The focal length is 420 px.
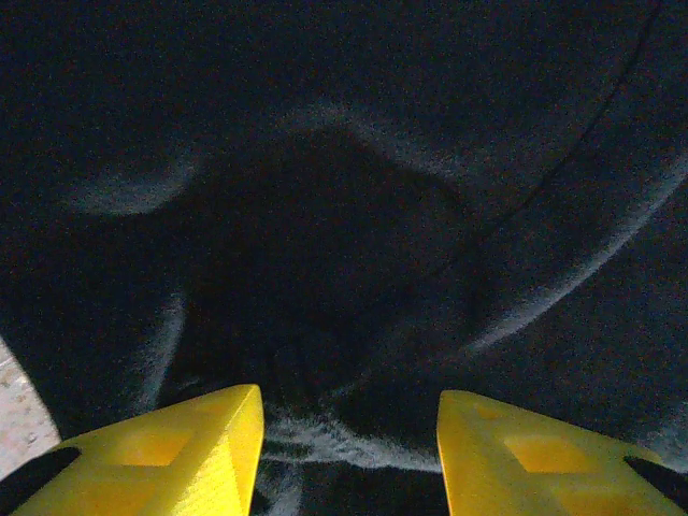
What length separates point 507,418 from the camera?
74 mm

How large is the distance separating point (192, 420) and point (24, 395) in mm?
68

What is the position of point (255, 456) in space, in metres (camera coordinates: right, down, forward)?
(-0.019, 0.042, 0.089)

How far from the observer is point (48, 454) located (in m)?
0.063

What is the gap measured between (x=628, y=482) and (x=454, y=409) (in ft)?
0.097

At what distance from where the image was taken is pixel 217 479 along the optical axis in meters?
0.065

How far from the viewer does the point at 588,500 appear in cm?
5.8

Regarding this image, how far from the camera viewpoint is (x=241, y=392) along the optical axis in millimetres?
84

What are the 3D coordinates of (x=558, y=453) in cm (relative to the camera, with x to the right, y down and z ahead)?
(3.6, 3.3, 6.9)

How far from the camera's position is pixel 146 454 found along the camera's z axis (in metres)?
0.071

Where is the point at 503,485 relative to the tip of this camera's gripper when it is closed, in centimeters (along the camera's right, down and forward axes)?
(2.1, -0.3, -3.6)

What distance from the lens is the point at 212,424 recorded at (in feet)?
0.236

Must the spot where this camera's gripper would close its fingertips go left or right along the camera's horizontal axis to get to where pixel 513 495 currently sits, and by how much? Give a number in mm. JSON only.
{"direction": "right", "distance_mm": 21}

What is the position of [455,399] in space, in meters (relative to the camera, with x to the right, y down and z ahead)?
(0.022, 0.028, 0.082)

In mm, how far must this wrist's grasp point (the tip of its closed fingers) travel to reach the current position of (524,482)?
43

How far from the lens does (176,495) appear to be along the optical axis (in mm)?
54

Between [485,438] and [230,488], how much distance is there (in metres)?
0.044

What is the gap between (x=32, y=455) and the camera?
111 mm
